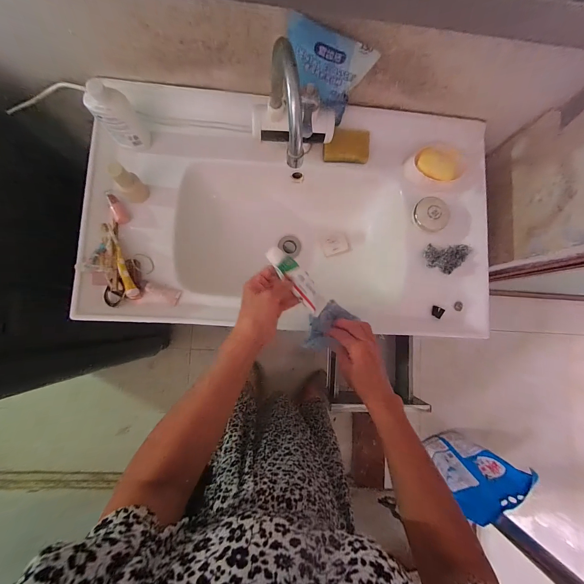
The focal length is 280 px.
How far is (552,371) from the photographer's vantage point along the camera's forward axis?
1398 mm

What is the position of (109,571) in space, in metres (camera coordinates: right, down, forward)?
(-0.138, 0.212, 0.210)

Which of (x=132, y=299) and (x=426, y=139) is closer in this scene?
(x=132, y=299)

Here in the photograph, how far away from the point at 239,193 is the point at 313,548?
60.3 cm

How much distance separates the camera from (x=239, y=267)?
657mm

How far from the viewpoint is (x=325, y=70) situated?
0.447m

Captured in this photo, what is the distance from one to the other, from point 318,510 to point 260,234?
0.547 metres

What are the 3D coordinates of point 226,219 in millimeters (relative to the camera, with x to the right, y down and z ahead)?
(-149, -164, 626)

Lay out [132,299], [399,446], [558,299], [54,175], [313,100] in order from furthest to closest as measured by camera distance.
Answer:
[558,299], [54,175], [132,299], [313,100], [399,446]

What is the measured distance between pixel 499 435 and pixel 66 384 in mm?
1956

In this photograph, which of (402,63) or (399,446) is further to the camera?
(402,63)

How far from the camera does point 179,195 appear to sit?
0.550 meters

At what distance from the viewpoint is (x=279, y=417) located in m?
0.719

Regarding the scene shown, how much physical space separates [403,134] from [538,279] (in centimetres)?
136.9

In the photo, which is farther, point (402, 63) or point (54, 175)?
point (54, 175)

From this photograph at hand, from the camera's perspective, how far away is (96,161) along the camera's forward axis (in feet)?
1.706

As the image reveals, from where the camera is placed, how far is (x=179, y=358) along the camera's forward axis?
1.273m

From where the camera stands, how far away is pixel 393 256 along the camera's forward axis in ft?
2.030

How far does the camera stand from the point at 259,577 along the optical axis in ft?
0.678

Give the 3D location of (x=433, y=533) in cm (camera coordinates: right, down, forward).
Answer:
(16.7, 28.5, 32.8)

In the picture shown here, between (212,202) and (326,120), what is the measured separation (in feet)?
0.911

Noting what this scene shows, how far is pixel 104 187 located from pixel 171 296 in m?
0.240

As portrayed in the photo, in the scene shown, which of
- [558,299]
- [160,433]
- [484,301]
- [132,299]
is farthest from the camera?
[558,299]
